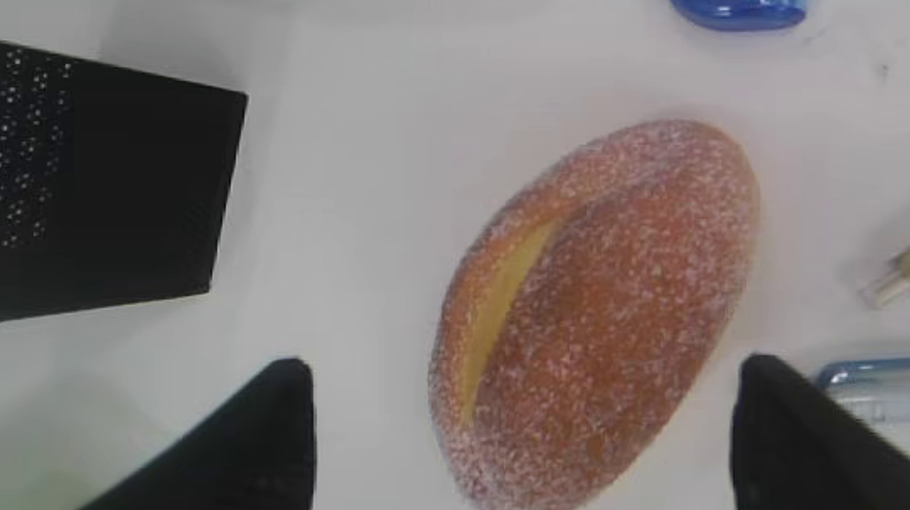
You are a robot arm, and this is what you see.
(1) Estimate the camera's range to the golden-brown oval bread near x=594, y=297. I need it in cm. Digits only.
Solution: 18.0
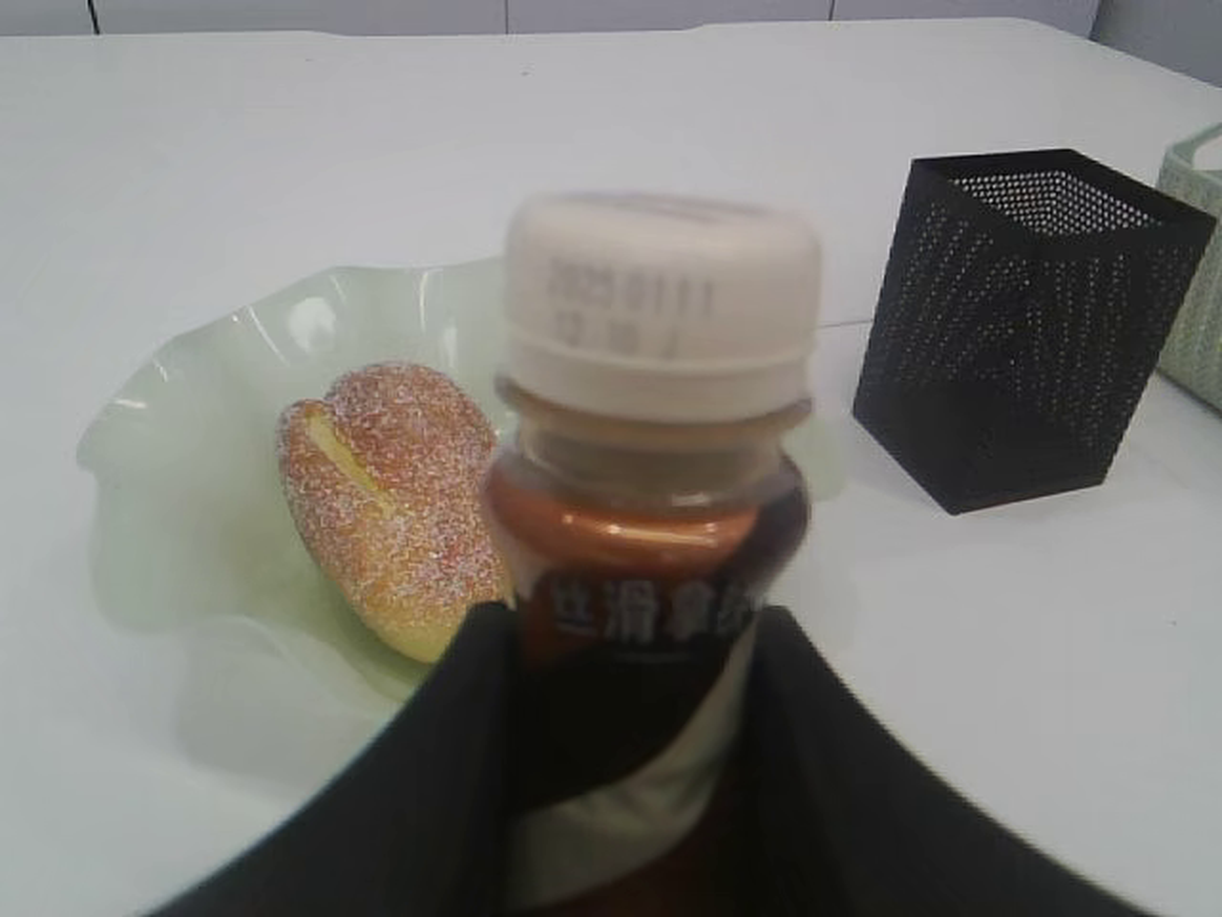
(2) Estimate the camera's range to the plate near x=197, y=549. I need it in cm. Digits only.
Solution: 25.6
